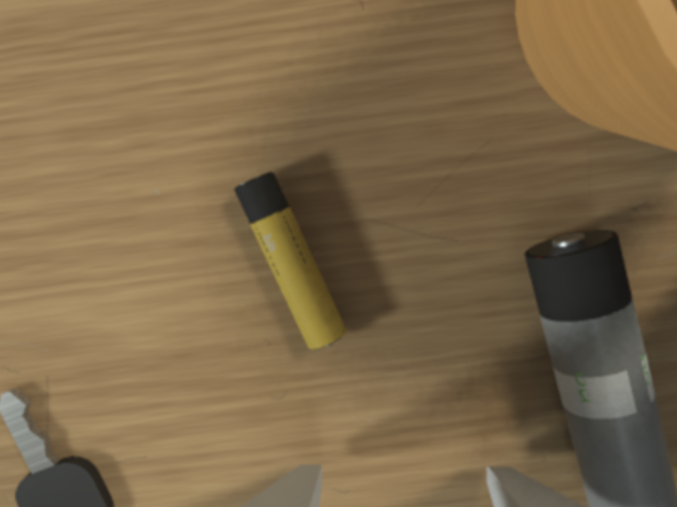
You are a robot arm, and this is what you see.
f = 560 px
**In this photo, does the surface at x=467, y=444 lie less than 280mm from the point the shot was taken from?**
Yes.

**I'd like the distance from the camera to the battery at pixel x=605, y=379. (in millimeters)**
About 125mm.

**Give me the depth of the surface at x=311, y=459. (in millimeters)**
About 152mm.

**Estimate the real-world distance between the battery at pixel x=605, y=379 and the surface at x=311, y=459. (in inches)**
About 3.1in.

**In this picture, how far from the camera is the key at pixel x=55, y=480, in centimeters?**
About 15.1cm.

